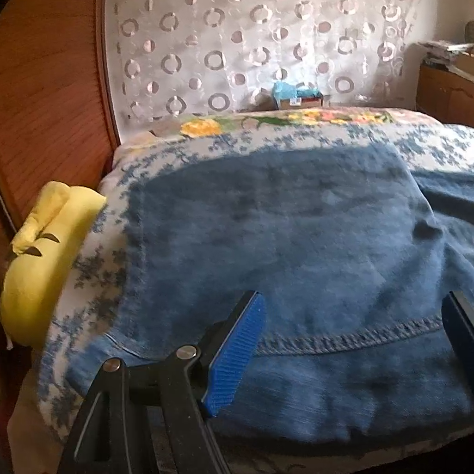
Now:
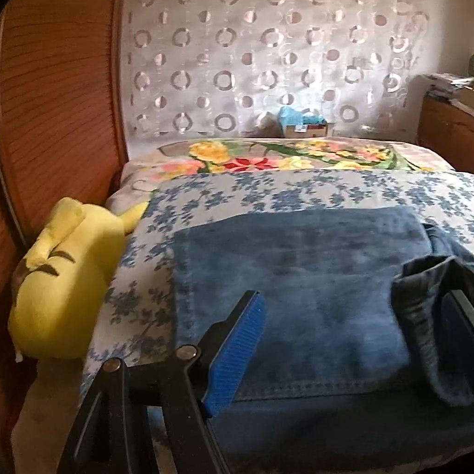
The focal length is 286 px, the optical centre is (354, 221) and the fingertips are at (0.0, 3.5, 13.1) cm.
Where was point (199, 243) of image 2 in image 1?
[154, 192]
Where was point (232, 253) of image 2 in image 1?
[186, 199]
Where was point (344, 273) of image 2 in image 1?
[312, 216]
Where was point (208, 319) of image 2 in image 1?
[156, 270]
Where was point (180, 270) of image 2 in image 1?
[133, 221]
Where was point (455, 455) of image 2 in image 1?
[448, 439]
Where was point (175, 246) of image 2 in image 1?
[131, 199]
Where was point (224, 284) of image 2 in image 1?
[176, 233]
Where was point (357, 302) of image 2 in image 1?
[322, 244]
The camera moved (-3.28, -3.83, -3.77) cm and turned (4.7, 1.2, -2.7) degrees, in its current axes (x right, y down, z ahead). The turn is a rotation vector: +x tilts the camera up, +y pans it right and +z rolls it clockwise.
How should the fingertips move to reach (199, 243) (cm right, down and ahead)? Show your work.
Same point in image 1: (154, 192)
Lens distortion: too large to triangulate
Depth by eye ≈ 24.2 cm
Right of the camera ≈ -14.7 cm
Down from the camera ≈ 2.0 cm
From the fingertips = (right, down, depth) − fingertips = (-14.7, 2.0, 24.2) − (0.0, 3.5, 13.1) = (-14.7, -1.5, 11.1) cm
Is that point where the fingertips would close? no
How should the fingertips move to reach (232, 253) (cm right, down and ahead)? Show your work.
Same point in image 1: (186, 199)
Lens distortion: too large to triangulate
Depth by eye ≈ 25.5 cm
Right of the camera ≈ -11.6 cm
Down from the camera ≈ 3.0 cm
From the fingertips = (right, down, depth) − fingertips = (-11.6, 3.0, 25.5) − (0.0, 3.5, 13.1) = (-11.6, -0.5, 12.4) cm
Is that point where the fingertips would close? no
